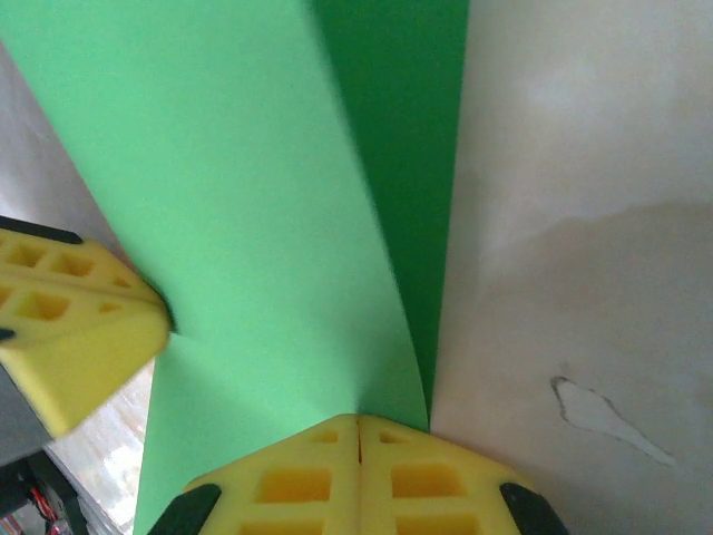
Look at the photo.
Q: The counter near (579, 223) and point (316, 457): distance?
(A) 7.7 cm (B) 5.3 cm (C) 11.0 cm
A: B
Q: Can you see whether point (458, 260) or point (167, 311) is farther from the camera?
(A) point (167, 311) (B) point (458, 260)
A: A
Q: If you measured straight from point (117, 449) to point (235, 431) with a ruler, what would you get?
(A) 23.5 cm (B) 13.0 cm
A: B
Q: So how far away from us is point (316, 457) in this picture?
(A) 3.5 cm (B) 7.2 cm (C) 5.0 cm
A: B
